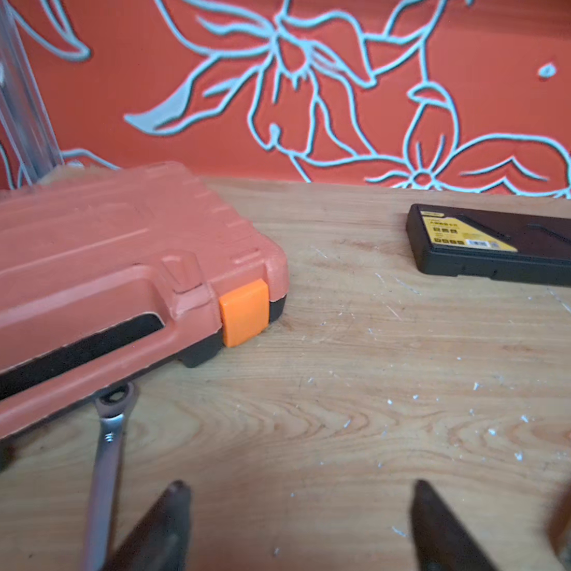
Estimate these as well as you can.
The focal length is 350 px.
[request] gripper pushed 8 inches where it points... still short of the orange tool case at pixel (x=15, y=280)?
[reply] no
[request] Which side would I find the orange tool case at pixel (x=15, y=280) on relative to my fingers, left or right?
[reply] left
